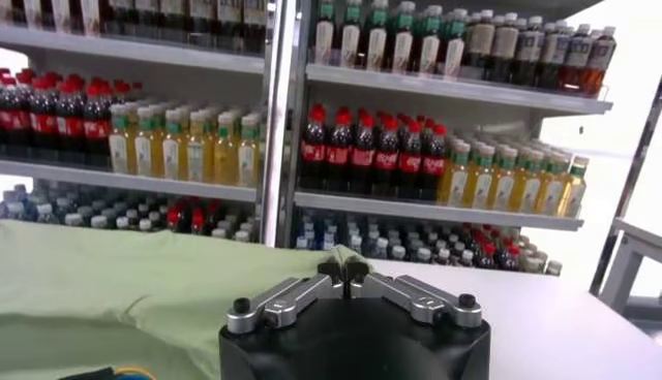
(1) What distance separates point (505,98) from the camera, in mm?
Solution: 964mm
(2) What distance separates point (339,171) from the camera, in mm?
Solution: 1013mm
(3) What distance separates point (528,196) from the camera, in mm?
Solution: 1027mm
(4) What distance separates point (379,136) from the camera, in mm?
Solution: 1007mm
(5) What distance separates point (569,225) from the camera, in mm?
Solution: 1043mm
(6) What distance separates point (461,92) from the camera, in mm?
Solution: 956mm
